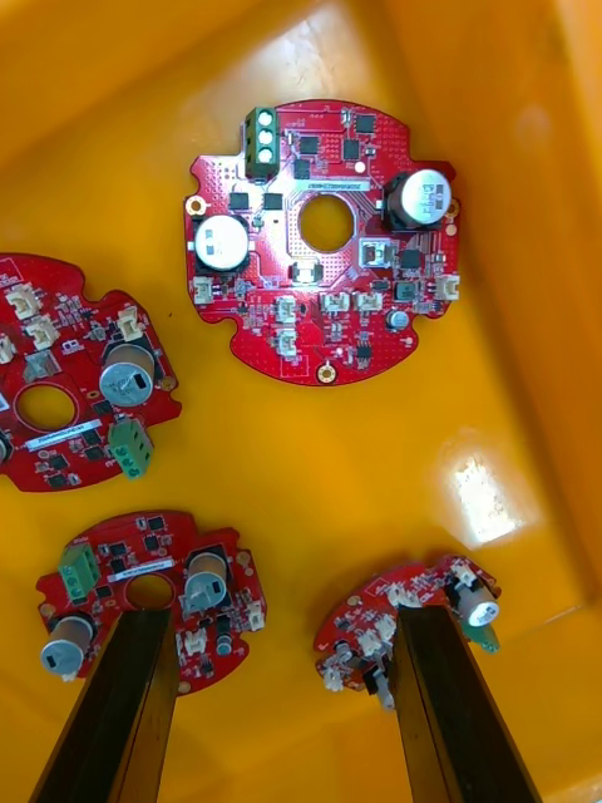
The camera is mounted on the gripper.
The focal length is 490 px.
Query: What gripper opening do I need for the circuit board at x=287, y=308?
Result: Approx. 9.1 centimeters
